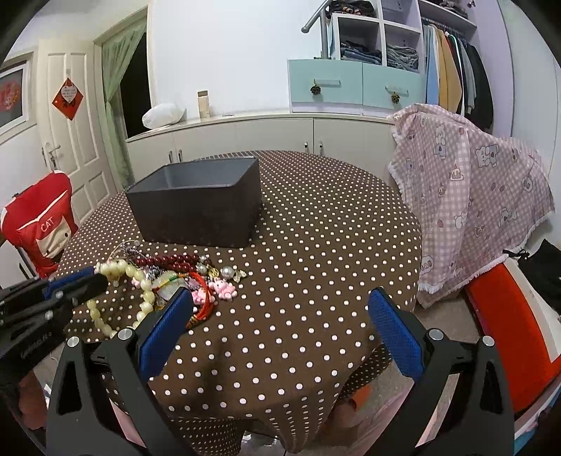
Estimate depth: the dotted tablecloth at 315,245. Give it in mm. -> Roughly 216 millimeters.
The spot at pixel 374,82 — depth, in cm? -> That's 82.4 centimeters.
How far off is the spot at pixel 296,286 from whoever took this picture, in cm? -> The depth is 17.4 centimeters.
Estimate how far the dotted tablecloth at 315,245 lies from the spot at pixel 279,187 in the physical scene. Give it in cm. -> It comes to 15.0 centimeters.
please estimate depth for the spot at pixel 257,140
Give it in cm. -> It's about 99.4 centimeters away.
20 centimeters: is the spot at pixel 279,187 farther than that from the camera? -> yes
